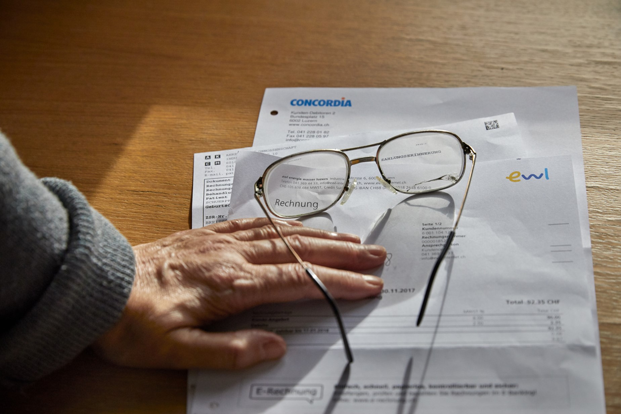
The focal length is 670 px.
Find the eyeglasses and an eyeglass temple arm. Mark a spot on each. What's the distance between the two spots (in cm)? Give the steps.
Eyeglasses: at (333, 184), depth ≈ 43.8 cm
Eyeglass temple arm: at (312, 277), depth ≈ 37.4 cm
Difference in the image plane ≈ 5.5 cm
Depth difference = 43.8 - 37.4 = 6.4 cm
Total distance = √(difference in the image plane² + depth difference²) = √(5.5² + 6.4²) = 8.4 cm
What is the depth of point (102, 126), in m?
0.52
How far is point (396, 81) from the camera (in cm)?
53.2
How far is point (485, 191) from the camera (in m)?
0.42
